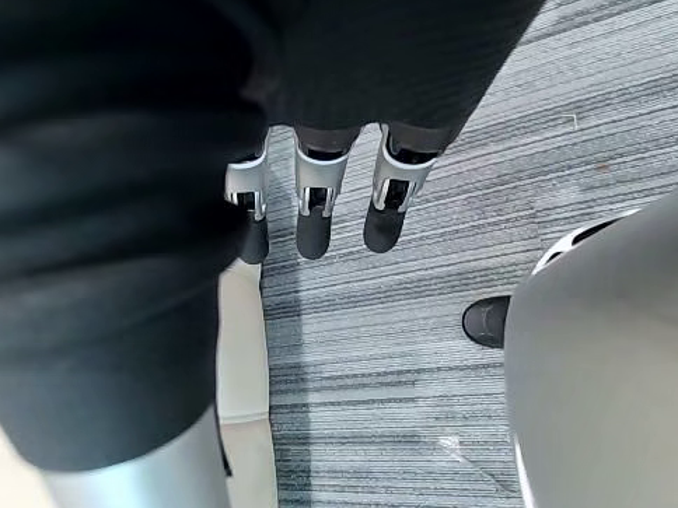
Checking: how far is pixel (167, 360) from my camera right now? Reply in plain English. Approximately 55 mm.
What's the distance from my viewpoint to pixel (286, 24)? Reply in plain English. It's 56 mm away.
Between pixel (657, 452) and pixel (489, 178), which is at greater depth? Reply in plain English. Pixel (489, 178) is further.
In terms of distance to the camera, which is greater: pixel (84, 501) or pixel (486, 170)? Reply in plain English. That's pixel (486, 170).
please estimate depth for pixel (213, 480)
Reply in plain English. Roughly 64 mm.
